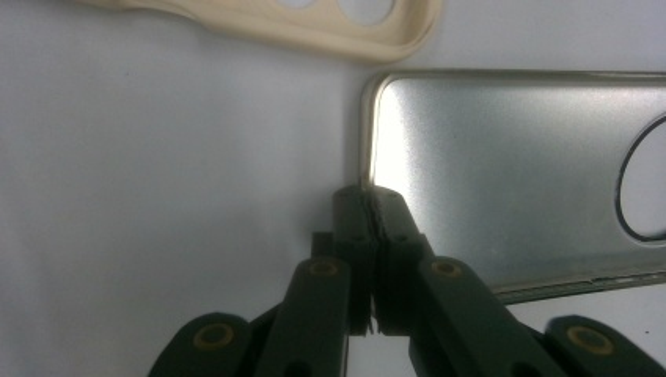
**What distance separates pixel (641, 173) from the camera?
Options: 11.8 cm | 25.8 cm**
11.8 cm

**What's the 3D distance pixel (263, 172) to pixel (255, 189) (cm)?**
0.6 cm

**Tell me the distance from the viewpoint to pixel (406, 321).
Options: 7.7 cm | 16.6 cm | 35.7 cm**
7.7 cm

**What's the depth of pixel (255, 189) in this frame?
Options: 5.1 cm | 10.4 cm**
10.4 cm

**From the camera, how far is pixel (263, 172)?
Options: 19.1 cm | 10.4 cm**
10.4 cm

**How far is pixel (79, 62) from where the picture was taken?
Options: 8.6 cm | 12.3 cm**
8.6 cm

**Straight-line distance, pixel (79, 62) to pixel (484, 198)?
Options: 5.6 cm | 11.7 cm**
11.7 cm

